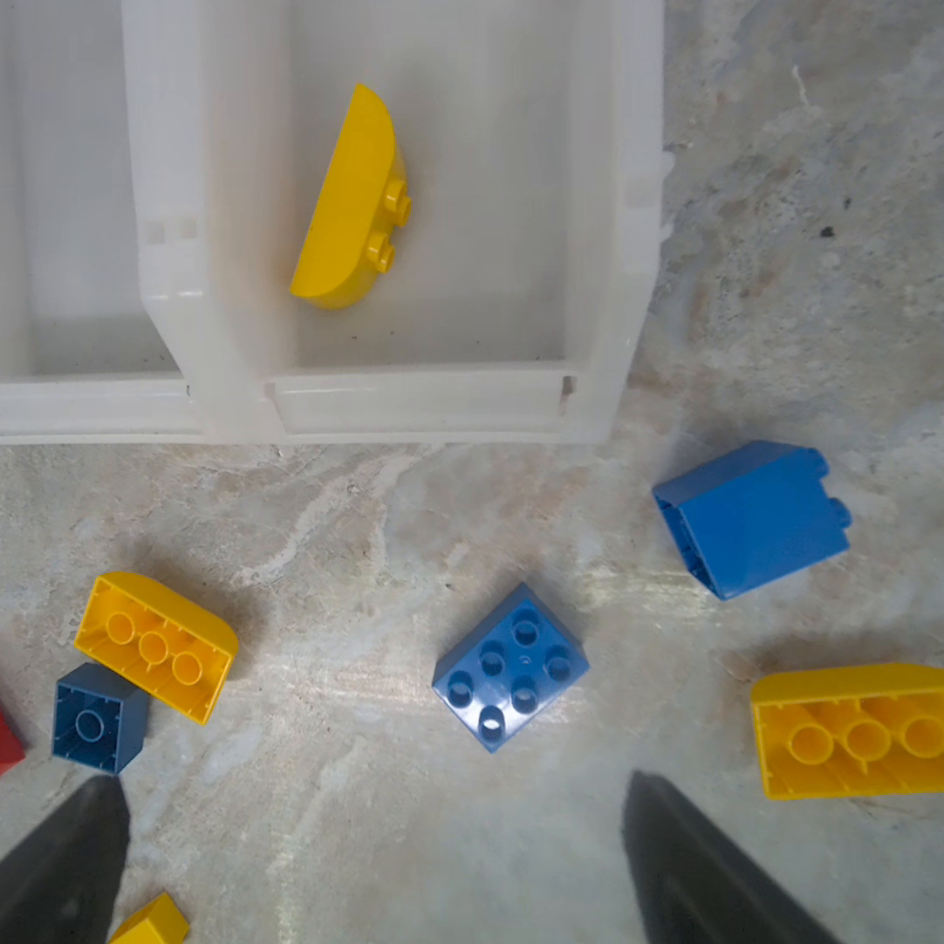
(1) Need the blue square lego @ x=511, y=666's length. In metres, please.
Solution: Roughly 0.050 metres.
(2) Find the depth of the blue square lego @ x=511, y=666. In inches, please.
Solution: Roughly 8.3 inches.
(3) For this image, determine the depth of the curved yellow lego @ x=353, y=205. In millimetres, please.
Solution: Roughly 188 millimetres.
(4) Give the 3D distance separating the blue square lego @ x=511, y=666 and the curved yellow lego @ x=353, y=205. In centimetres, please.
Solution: Roughly 15.7 centimetres.
